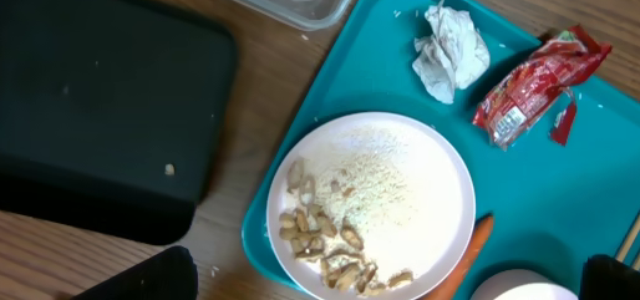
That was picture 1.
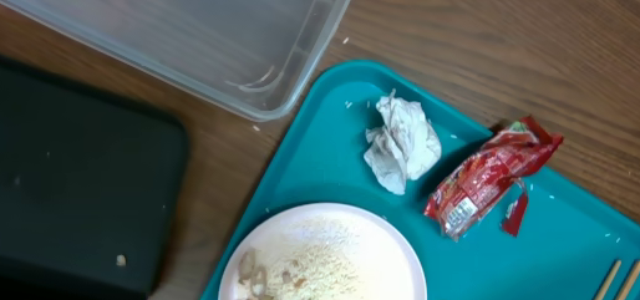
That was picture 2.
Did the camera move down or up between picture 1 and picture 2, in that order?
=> Up
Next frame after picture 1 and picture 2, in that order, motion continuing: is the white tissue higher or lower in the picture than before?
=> Lower
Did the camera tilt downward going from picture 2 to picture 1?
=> Yes
